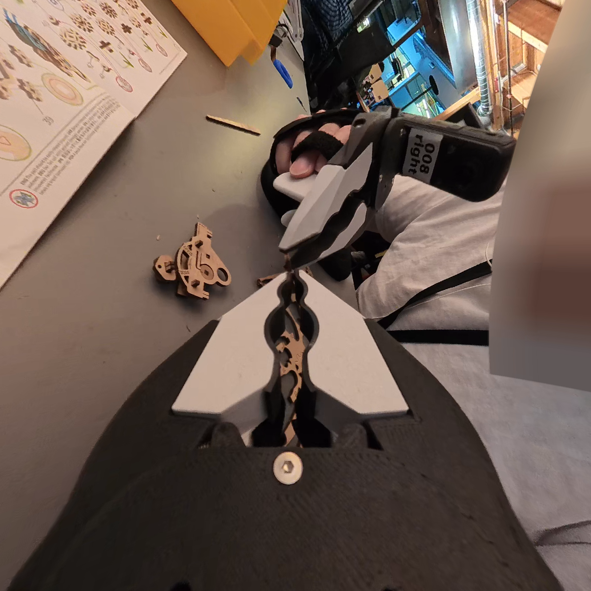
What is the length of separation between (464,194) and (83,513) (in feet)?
0.87

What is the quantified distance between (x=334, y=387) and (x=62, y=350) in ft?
0.35

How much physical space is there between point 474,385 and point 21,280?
0.34 meters

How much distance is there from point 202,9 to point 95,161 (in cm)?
29.2

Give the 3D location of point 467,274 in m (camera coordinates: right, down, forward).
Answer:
(0.209, -0.025, 0.302)

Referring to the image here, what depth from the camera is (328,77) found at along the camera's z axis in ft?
5.82

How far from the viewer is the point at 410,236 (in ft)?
1.24

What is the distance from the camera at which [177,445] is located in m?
0.06

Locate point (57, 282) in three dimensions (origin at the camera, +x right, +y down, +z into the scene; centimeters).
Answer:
(-10.1, -0.5, 10.5)

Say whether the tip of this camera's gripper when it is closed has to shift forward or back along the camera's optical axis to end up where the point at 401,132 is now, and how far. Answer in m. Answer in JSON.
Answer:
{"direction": "forward", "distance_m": 0.052}

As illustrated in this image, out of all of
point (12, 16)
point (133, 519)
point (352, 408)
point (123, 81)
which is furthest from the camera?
point (123, 81)

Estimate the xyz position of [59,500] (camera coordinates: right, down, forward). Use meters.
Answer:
(-0.080, 0.069, 0.084)

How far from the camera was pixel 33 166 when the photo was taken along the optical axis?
0.10 m

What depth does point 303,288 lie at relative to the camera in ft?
0.39

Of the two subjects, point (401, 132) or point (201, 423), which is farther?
point (401, 132)

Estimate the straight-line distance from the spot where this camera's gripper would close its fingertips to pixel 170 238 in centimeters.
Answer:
8.2

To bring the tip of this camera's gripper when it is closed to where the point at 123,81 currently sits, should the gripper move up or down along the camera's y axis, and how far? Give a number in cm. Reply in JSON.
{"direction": "up", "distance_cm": 13.2}

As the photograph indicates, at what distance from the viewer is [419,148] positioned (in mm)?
210

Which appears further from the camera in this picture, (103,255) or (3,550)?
(103,255)

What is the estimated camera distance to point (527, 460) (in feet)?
0.68

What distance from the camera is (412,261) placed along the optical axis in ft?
1.19

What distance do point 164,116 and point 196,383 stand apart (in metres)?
0.22

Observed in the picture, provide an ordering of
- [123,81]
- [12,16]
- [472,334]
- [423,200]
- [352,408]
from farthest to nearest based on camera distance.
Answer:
[423,200]
[472,334]
[123,81]
[12,16]
[352,408]

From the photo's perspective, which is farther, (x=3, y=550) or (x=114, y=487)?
(x=3, y=550)

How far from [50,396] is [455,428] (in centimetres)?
13.3

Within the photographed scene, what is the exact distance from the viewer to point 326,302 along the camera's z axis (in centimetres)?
10.5

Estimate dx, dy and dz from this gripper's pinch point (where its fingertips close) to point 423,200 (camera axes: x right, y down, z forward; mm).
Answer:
(200, -134, 235)
